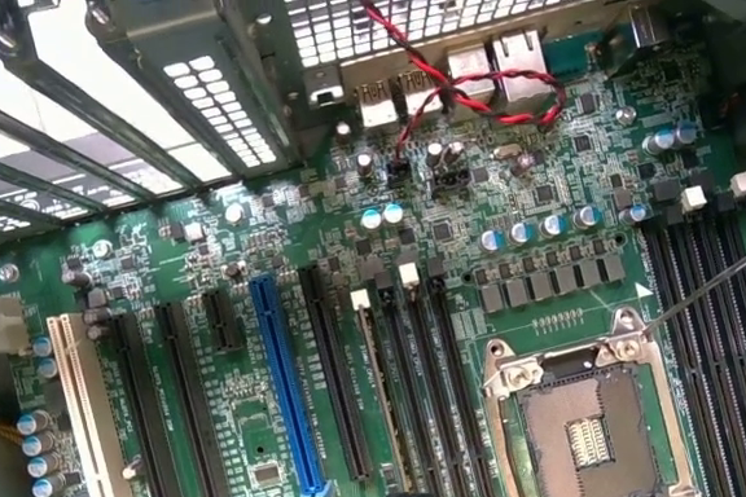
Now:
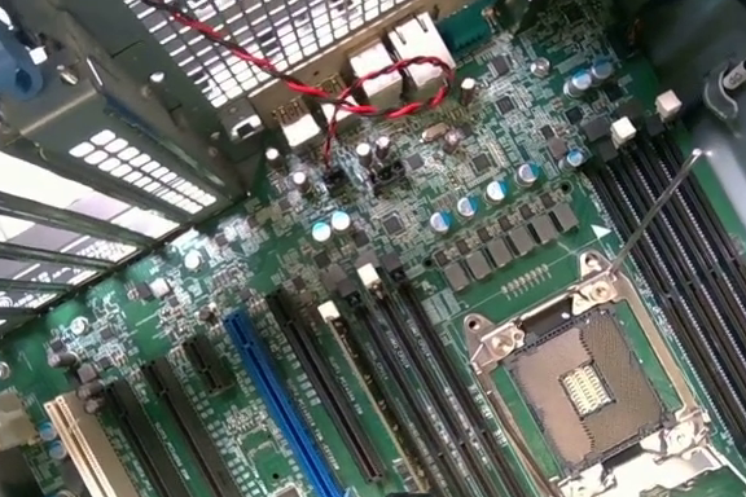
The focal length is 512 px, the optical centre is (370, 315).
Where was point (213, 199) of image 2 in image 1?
[272, 158]
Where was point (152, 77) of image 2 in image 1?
[258, 18]
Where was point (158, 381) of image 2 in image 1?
[169, 324]
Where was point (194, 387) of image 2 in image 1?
[202, 340]
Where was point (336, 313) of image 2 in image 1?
[367, 303]
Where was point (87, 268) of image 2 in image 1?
[126, 193]
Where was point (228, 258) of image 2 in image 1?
[270, 220]
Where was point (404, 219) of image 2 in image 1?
[455, 228]
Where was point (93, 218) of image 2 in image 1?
[154, 143]
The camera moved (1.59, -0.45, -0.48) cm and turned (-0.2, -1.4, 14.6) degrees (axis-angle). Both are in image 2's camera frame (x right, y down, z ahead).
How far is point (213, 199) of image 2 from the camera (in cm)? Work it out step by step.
Match in image 1: (272, 158)
Lens distortion: small
With the camera's turn undone = (272, 158) rotated by (0.2, 1.4, -14.6) degrees = (248, 185)
Disparity in x = 248 - 213 = 35 px
Pixels from centre = 248 - 370 = -122 px
Depth = (focal length × move right - pixels from centre × move ahead) / disparity = (512 × 1.59 - (-122) × (-0.48)) / 35 = (814.08 - 58.56) / 35 = 755.52 / 35 = 21.6 cm
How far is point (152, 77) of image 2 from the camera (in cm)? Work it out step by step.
Match in image 1: (258, 18)
Lens distortion: small
With the camera's turn undone = (258, 18) rotated by (0.2, 1.4, -14.6) degrees = (200, 54)
Disparity in x = 200 - 152 = 48 px
Pixels from centre = 200 - 370 = -170 px
Depth = (focal length × move right - pixels from centre × move ahead) / disparity = (512 × 1.59 - (-170) × (-0.48)) / 48 = (814.08 - 81.6) / 48 = 732.48 / 48 = 15.3 cm
